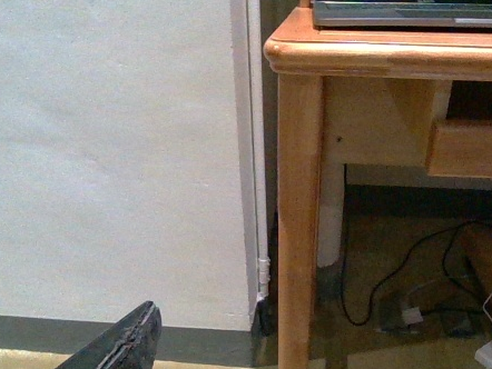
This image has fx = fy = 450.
Could you tell me how far to the left or right the desk leg at x=301, y=91 is from the fingers (mm)? A rough figure will do.

5 mm to the left

Report the depth value at the desk leg at x=301, y=91. Give it in mm. A rough figure will do.

361 mm

